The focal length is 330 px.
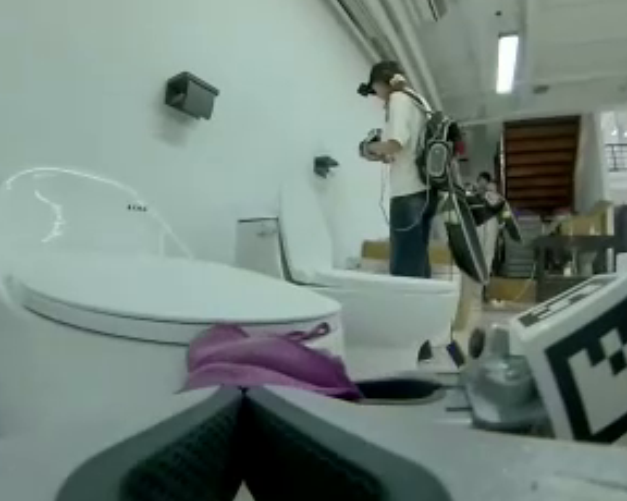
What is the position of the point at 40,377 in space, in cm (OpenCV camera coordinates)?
(-23.3, 11.8, 21.7)

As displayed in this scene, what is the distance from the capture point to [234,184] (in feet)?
4.518

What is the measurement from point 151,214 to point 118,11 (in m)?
0.795

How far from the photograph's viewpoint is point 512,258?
4840 millimetres

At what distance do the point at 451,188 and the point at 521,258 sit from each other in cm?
404.7

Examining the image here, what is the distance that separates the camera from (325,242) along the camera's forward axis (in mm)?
1322

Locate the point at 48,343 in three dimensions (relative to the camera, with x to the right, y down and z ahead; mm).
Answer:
(-217, 83, 216)

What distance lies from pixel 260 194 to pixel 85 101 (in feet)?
2.928

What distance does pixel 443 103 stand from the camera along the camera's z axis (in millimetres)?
4748

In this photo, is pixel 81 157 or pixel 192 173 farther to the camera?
pixel 192 173

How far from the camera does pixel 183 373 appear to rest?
0.220 m

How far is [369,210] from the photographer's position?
2919 millimetres

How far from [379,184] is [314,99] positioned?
140.8 centimetres

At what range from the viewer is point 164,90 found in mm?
1018

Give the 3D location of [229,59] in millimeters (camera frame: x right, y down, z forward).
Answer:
(-355, -869, 1316)

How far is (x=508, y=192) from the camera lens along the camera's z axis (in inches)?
229.21

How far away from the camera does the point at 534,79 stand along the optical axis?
3.692 m

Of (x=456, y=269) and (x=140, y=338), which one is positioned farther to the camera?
(x=456, y=269)

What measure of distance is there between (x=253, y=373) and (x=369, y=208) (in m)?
2.837

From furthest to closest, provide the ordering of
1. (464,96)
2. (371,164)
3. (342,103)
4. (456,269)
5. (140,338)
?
(464,96)
(371,164)
(342,103)
(456,269)
(140,338)

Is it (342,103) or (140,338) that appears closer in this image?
(140,338)

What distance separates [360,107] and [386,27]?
788 mm

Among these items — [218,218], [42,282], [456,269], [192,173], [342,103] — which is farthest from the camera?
[342,103]
